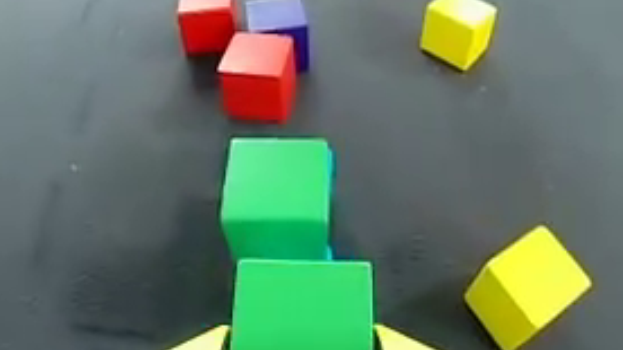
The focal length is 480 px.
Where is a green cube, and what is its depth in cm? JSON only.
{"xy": [301, 312], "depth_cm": 9.9}
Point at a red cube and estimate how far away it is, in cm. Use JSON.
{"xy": [260, 64], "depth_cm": 21.5}
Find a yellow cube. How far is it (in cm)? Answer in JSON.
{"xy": [527, 287], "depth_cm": 14.1}
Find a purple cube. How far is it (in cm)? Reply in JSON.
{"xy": [274, 12], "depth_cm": 24.1}
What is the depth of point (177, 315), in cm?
17.2
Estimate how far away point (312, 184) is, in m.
0.136
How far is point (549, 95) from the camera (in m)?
0.240
